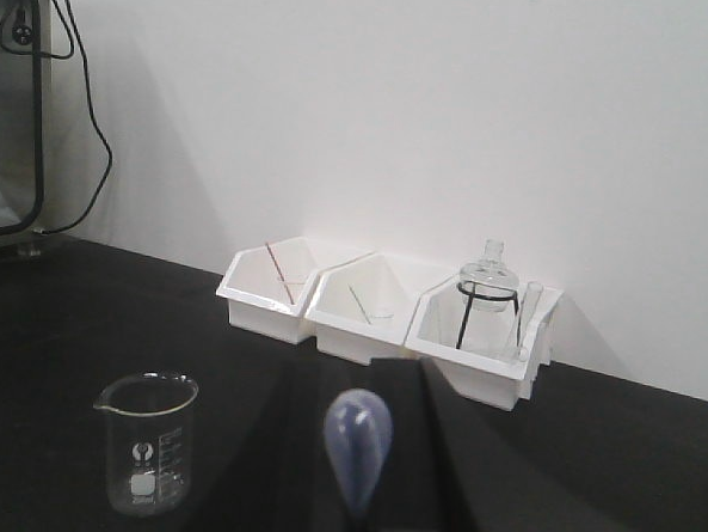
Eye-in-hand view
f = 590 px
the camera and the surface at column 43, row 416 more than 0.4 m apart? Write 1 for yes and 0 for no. 1
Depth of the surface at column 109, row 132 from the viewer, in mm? 1311 mm
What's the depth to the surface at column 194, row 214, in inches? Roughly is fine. 49 in
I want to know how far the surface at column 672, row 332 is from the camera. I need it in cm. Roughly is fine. 84 cm
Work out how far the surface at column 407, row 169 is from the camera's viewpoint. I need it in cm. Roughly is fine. 99 cm
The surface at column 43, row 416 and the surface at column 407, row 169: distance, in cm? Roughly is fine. 64 cm
